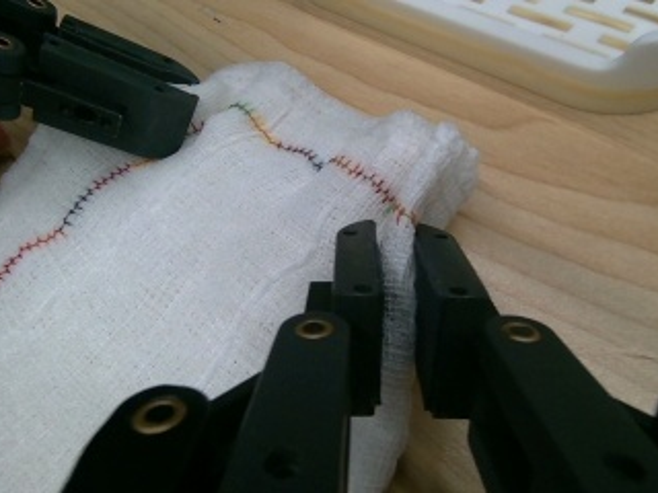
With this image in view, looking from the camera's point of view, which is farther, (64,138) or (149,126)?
(64,138)

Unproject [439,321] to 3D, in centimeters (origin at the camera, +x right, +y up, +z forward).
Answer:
(1.8, -1.2, 7.2)

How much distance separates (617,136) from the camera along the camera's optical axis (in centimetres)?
12.9

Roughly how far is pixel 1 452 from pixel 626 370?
0.13 metres

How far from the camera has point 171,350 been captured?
9.5 centimetres

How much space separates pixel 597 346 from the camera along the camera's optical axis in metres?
0.10

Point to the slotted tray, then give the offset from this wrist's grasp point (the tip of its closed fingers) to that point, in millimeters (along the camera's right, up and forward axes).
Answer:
[580, 42], offset (64, 71, 23)

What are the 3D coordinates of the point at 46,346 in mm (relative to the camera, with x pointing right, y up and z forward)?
(-62, -22, 101)

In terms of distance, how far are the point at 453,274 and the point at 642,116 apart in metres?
0.10

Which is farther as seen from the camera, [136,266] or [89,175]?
[89,175]

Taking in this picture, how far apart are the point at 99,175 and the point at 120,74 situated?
32 mm

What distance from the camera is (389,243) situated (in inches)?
3.65

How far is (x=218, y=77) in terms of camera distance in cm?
15.1

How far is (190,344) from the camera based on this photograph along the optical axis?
9.5 centimetres

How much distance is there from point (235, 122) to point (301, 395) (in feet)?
0.33

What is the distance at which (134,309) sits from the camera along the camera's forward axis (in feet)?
0.33

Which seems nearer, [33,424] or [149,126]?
[33,424]

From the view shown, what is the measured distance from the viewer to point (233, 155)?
12.7cm
